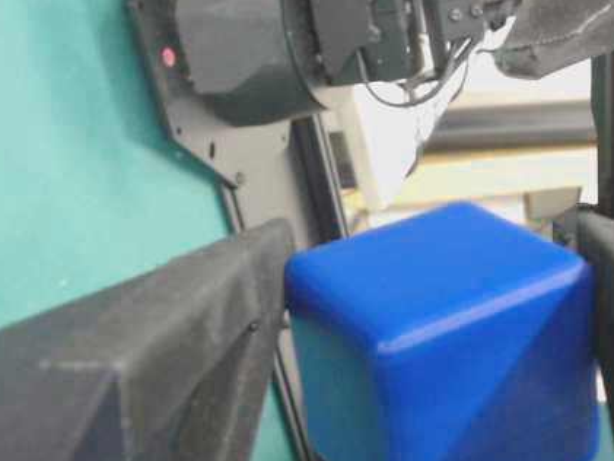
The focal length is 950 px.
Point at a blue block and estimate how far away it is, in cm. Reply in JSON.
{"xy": [441, 356], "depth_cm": 13.0}
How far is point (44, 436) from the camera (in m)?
0.080
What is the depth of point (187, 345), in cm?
11.0
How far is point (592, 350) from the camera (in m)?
0.142
